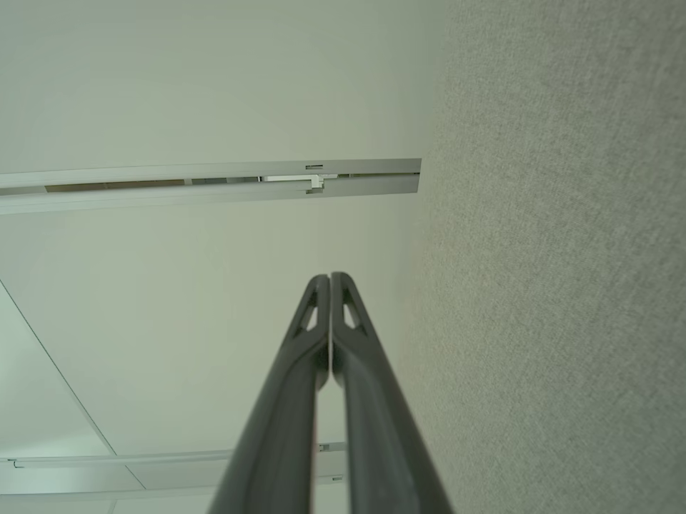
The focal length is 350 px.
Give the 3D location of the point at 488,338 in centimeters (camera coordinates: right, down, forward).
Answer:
(10.4, 5.9, 25.9)

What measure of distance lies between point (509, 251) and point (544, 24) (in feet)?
0.417

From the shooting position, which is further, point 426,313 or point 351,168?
point 351,168

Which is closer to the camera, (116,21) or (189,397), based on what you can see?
(116,21)

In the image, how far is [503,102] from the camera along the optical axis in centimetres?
23.0

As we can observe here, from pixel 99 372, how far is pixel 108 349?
0.110 metres

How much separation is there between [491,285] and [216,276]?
0.712m

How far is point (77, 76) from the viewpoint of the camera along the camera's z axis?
1.907 ft

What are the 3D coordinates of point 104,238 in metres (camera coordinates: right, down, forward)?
(-0.530, -0.040, 0.744)

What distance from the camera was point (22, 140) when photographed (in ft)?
2.057

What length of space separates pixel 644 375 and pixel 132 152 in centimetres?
78.9

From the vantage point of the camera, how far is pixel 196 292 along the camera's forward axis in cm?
85.3

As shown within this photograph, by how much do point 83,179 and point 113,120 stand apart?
0.486 ft

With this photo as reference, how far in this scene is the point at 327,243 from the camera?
814mm

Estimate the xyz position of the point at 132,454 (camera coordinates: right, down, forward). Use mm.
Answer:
(-754, 711, 1199)

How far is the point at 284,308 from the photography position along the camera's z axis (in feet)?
2.965

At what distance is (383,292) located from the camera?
0.905 meters

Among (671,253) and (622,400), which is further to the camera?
(622,400)

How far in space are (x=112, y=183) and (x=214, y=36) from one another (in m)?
0.363

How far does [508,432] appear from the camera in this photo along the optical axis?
24.1 cm

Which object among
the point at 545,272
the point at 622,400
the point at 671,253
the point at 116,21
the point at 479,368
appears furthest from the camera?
the point at 116,21

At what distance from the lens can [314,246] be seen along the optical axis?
2.674ft

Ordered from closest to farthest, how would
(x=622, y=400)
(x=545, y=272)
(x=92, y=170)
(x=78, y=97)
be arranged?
(x=622, y=400), (x=545, y=272), (x=78, y=97), (x=92, y=170)
